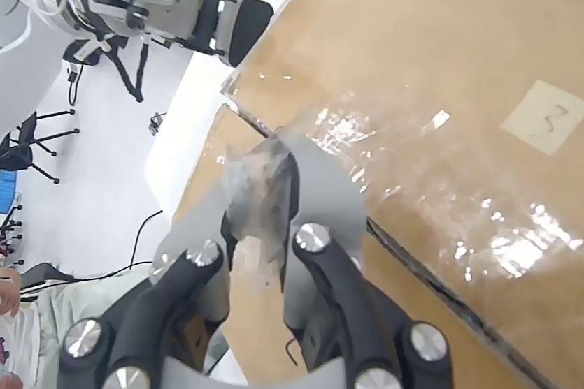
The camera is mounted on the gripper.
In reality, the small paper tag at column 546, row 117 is 2.0 cm wide.
